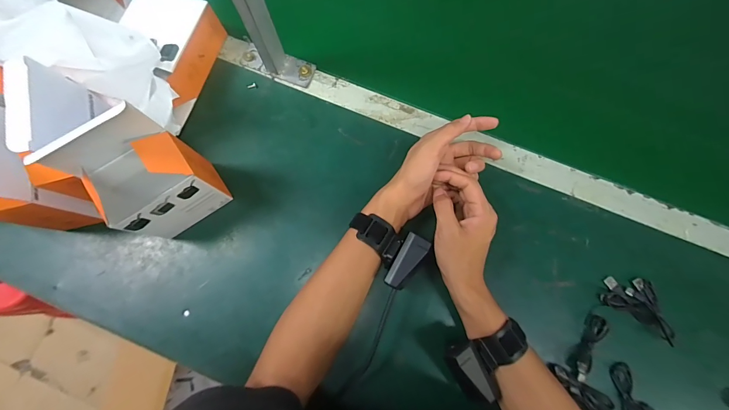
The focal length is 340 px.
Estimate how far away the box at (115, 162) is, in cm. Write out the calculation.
Edges: (24, 161), (232, 198)
Real span ≈ 23.2 cm
Apparent span = √((232 - 24)² + (198 - 161)²) = 211 px
Distance = focal length · real span / apparent span = 340 · 23.2 / 211 = 37.4 cm
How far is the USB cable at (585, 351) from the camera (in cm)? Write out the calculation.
Edges: (601, 316), (574, 376)
Real span ≈ 8.1 cm
Apparent span = √((601 - 574)² + (376 - 316)²) = 66 px
Distance = focal length · real span / apparent span = 340 · 8.1 / 66 = 41.7 cm
